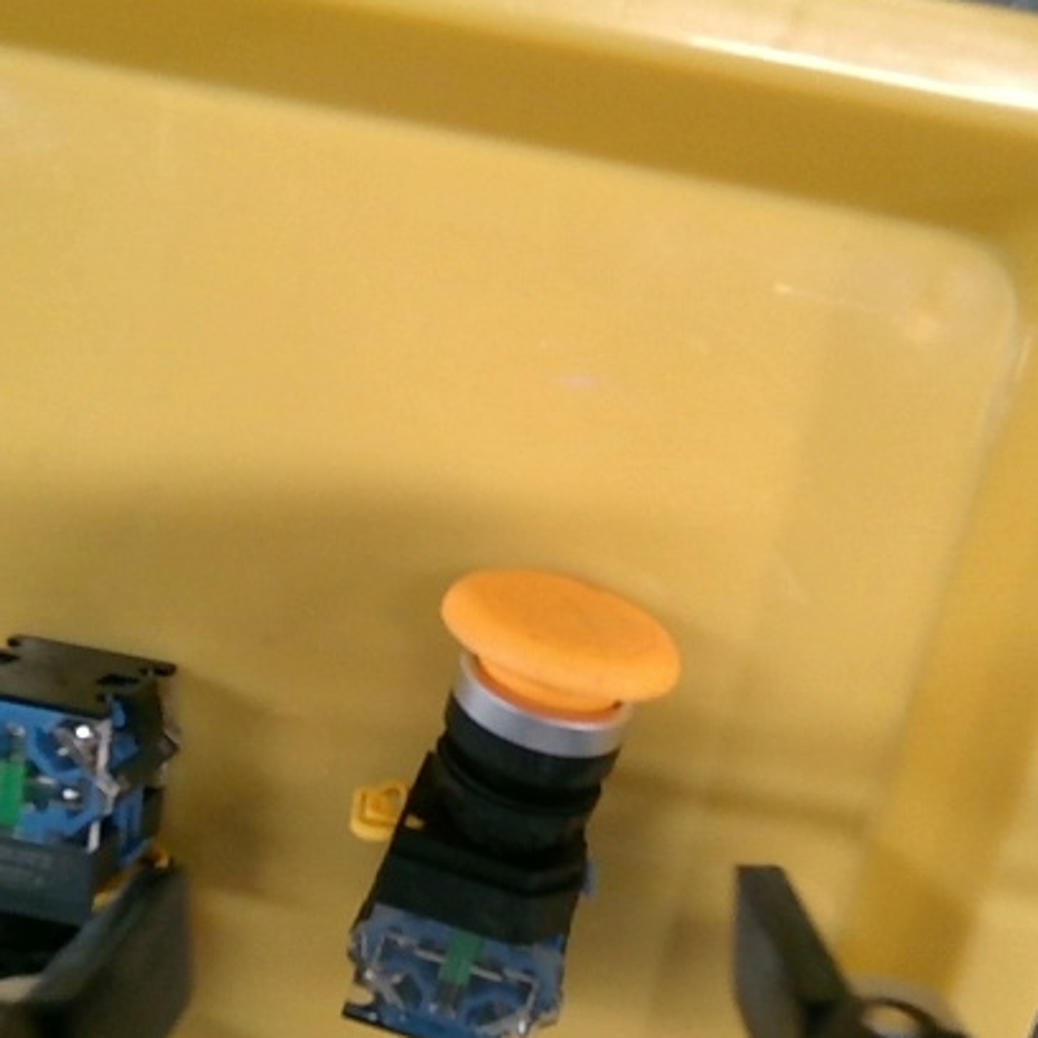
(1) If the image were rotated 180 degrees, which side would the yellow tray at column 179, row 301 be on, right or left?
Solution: right
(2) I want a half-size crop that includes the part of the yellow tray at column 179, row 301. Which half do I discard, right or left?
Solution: right
